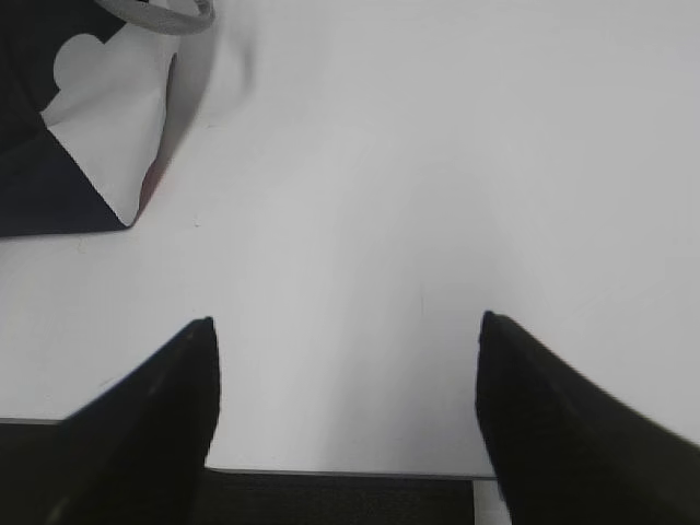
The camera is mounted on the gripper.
Operator: Which of these two is further from the camera: the spot at (x=57, y=432), the spot at (x=185, y=96)?
Robot: The spot at (x=185, y=96).
Operator: I'm wondering how far the spot at (x=357, y=100) is from the spot at (x=139, y=497). Roughly is fine.
Robot: 16 inches.
Operator: Please report the distance between the lens and the spot at (x=610, y=357). Roughly is fine.
Robot: 13 inches.
Operator: Hey, which is nearer the camera, the spot at (x=139, y=497) or the spot at (x=386, y=162)?
Robot: The spot at (x=139, y=497).
Operator: Report the depth value at the spot at (x=38, y=21). Roughly is fine.
Robot: 12 inches.
